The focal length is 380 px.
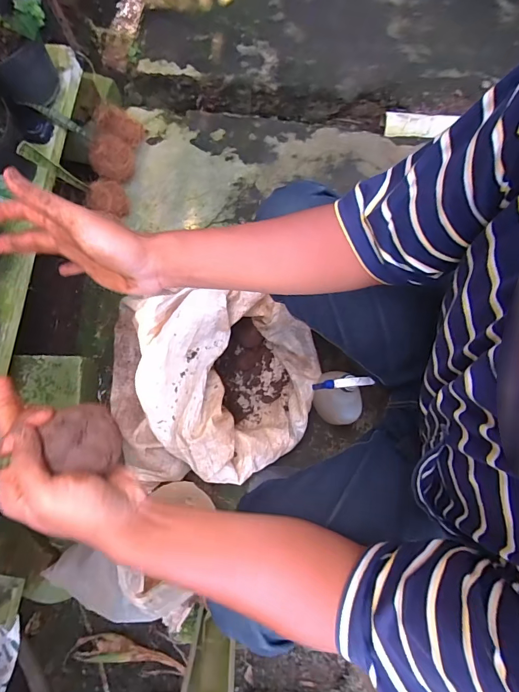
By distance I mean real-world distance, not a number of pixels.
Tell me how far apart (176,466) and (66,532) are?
47.1 cm

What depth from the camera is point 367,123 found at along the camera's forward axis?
3.734ft

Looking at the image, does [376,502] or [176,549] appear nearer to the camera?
[176,549]

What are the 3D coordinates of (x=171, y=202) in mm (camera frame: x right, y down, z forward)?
(-222, -363, 961)

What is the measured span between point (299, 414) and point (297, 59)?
99.0 cm

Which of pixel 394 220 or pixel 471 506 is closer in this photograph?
pixel 471 506

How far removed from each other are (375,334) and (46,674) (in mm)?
995

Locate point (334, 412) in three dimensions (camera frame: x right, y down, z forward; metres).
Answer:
(0.147, 0.129, 0.741)

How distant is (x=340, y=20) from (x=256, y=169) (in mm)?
696

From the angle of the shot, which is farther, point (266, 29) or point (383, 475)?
point (266, 29)

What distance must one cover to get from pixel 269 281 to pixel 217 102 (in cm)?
94.8

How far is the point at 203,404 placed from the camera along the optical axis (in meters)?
0.699

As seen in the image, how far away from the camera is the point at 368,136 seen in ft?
3.307

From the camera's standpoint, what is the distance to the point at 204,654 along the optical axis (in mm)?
637

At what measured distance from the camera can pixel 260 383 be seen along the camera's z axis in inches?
34.36

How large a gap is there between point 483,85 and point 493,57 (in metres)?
0.099

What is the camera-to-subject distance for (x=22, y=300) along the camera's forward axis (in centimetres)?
77.5

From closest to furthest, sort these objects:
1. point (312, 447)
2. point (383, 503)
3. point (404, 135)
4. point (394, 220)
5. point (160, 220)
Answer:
point (394, 220) → point (383, 503) → point (312, 447) → point (160, 220) → point (404, 135)

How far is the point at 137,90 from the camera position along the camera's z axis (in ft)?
3.486

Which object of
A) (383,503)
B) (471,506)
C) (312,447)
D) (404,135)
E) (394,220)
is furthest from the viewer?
(404,135)

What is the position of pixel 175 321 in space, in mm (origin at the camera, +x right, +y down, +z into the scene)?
(-153, -45, 691)

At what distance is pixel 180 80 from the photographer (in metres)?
1.054

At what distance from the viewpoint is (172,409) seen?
0.714m
